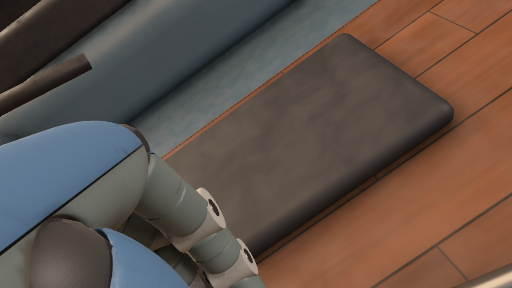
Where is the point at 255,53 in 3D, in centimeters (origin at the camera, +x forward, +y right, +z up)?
(145.9, -0.2, 29.2)

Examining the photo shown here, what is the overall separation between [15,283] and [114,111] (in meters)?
1.490

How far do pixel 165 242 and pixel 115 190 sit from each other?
12.4cm

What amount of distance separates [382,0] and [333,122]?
0.745 feet

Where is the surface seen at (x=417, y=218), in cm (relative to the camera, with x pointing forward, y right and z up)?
(34.4, 12.3, -5.7)

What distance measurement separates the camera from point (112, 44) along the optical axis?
4.662 ft

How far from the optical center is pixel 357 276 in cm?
33.8

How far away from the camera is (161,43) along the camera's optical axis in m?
1.442

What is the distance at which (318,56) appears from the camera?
513mm

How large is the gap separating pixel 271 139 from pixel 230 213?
0.089m

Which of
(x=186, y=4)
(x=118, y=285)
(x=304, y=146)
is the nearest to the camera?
(x=118, y=285)

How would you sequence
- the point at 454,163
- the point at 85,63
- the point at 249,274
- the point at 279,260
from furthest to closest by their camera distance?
the point at 85,63 → the point at 279,260 → the point at 454,163 → the point at 249,274

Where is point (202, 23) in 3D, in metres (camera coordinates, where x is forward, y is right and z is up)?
(1.448, -0.172, 0.387)

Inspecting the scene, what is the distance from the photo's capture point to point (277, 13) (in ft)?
5.070

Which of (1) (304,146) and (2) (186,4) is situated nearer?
(1) (304,146)

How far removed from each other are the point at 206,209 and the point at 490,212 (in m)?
0.206

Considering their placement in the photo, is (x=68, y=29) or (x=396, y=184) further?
(x=68, y=29)

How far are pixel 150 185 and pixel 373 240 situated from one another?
0.210 metres

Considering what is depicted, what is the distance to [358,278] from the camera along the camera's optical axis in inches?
13.26

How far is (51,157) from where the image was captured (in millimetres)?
129

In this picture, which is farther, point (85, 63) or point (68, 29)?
point (68, 29)

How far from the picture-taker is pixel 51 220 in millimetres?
115

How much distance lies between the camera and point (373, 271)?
0.334 metres
